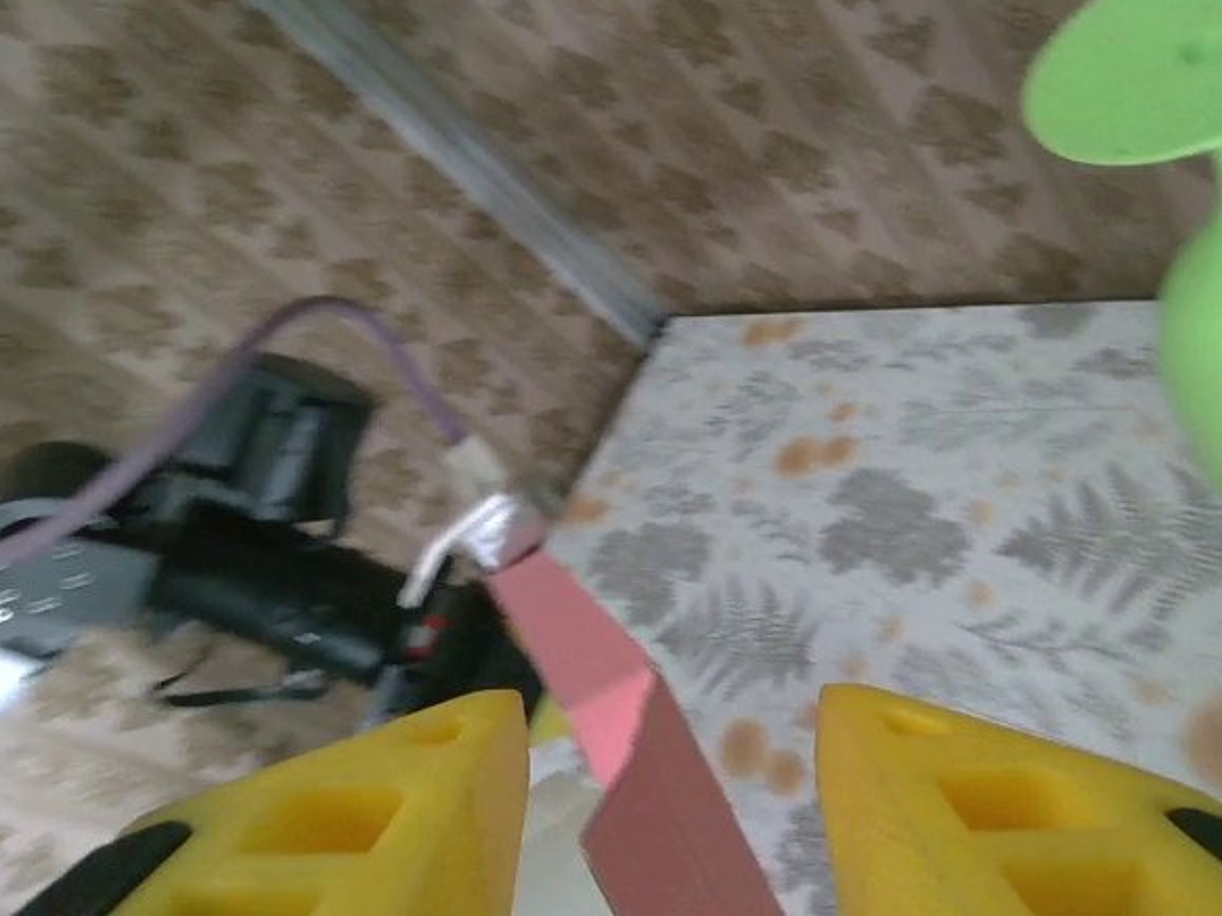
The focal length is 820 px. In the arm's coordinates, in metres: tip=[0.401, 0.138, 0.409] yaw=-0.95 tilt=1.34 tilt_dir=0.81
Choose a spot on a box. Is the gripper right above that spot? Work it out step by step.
Box: at (615, 717)
Going straight down, the gripper lands: below the image
Error right in the image ≈ -0.073 m
Error up in the image ≈ 0.054 m
Image right, in the arm's axes = (cos(yaw), sin(yaw)) = (cos(-0.95), sin(-0.95)) = (0.582, -0.813)
Image up, in the arm's axes = (-sin(yaw), cos(yaw)) = (0.813, 0.582)
Move = error right × image right + error up × image up = -0.073 × (0.582, -0.813) + 0.054 × (0.813, 0.582) = (0.001, 0.091) m
Target = tip + move = (0.401, 0.138) + (0.001, 0.091) = (0.402, 0.229) m
Length of the move = √(0.001² + 0.091²) = 0.091 m
Lined up (within 0.02 m)? 0.091 ≥ 0.02, so no
